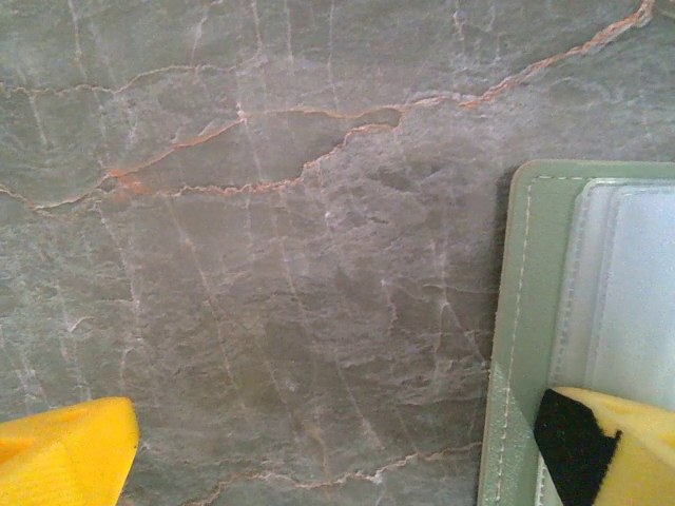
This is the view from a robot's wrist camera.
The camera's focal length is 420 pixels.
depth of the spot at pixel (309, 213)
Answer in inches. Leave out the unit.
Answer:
3.9
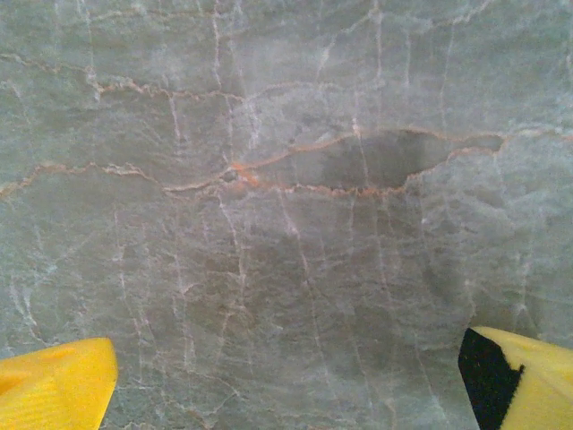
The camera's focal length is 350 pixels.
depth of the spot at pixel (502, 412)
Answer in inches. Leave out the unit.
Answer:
3.0
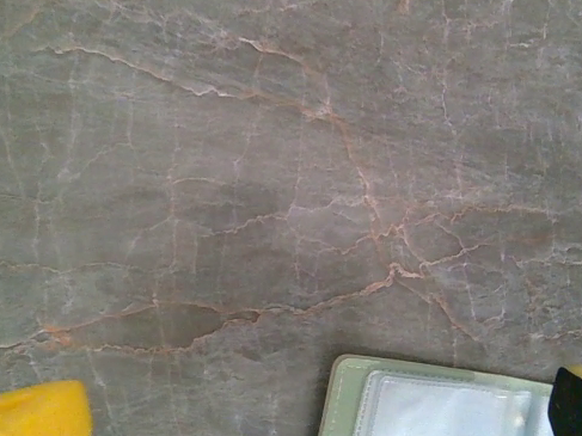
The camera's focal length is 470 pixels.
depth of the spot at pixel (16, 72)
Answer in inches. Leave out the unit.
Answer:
6.5
